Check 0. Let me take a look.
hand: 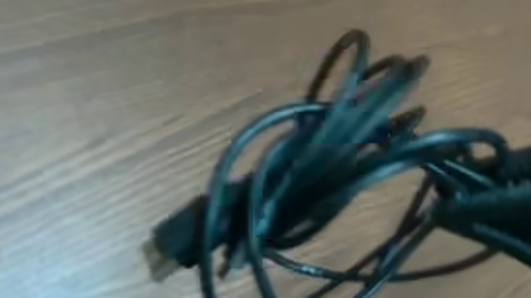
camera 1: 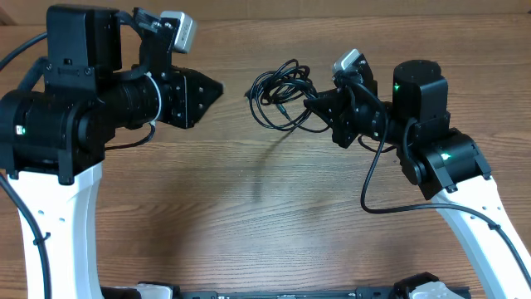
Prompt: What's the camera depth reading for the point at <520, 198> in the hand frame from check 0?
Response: Its depth is about 0.232 m.

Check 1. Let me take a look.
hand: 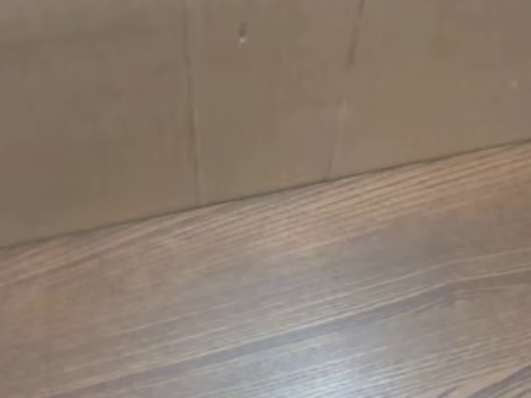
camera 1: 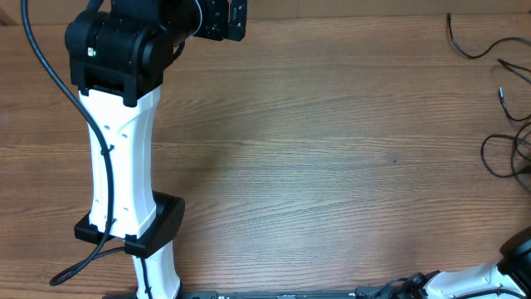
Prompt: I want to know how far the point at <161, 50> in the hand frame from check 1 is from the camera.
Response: Estimated at 0.454 m.

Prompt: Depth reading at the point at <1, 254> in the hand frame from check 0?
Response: I'd say 0.484 m.

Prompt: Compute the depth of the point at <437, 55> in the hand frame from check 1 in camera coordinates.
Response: The camera is 0.536 m from the point at <437, 55> in the hand frame from check 1.

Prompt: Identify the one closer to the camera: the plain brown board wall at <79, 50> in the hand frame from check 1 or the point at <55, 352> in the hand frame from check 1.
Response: It's the plain brown board wall at <79, 50> in the hand frame from check 1.

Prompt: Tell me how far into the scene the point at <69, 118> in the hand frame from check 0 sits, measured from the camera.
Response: Estimated at 0.551 m.

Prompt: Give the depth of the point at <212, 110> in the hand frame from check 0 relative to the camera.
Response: I'd say 0.609 m.

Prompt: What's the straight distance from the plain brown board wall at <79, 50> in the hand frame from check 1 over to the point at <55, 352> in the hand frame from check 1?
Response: My estimate is 0.286 m.

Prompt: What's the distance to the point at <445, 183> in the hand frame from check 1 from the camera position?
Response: Roughly 0.665 m.

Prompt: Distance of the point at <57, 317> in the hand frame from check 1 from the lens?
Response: It's roughly 0.568 m from the lens.

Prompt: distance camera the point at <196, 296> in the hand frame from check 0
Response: Depth: 0.527 m.

